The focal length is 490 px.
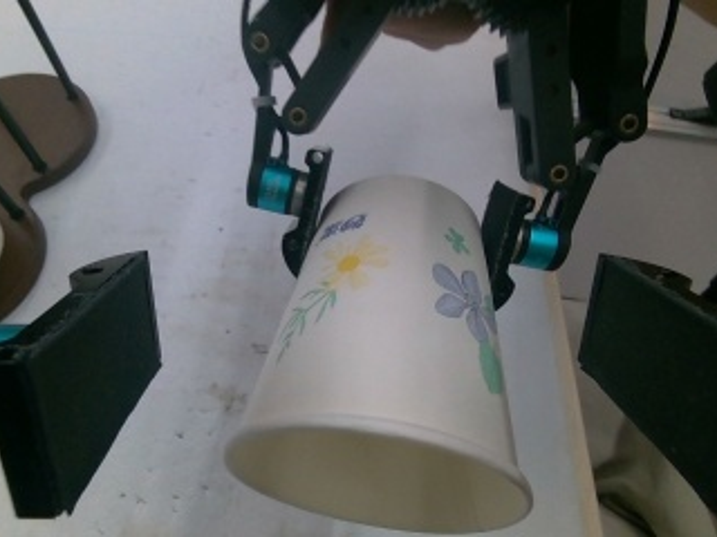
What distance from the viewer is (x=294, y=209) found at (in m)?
0.150

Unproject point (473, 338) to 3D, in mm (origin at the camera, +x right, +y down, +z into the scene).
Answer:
(25, 15, 109)

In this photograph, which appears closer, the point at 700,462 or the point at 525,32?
the point at 700,462

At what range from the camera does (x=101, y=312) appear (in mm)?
76

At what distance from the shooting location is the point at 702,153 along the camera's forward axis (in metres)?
1.230

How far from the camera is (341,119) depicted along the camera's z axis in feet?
1.154

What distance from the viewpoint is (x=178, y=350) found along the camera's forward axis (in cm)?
25.7

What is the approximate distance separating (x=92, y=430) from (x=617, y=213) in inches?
48.66

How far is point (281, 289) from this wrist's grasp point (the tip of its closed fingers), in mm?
173

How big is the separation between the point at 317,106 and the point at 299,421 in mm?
87

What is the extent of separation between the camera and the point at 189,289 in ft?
0.904

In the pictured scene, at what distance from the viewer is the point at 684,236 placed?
1115 millimetres

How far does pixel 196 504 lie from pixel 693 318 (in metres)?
0.218

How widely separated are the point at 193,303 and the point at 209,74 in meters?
0.194

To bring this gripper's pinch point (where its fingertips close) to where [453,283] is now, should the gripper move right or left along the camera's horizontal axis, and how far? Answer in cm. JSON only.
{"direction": "right", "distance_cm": 2.1}

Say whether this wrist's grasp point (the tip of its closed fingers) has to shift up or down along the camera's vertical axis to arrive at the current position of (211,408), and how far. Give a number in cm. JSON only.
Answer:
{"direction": "down", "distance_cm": 6.4}

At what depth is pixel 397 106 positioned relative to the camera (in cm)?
36.3

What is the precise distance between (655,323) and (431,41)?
0.129m

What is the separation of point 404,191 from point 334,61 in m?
0.040

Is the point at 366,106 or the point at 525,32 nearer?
the point at 525,32

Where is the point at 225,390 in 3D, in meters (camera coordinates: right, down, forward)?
(-0.070, 0.064, 0.249)

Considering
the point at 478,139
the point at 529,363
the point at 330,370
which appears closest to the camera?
the point at 330,370

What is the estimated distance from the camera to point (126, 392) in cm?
8.5

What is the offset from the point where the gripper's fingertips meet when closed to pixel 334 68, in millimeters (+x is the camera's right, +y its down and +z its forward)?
(-8, -62, 18)

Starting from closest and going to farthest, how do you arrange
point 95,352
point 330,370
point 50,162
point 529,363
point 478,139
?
point 95,352
point 330,370
point 529,363
point 50,162
point 478,139

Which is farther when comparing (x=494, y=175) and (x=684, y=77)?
(x=684, y=77)

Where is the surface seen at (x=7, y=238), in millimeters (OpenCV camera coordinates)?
(-205, -18, 269)
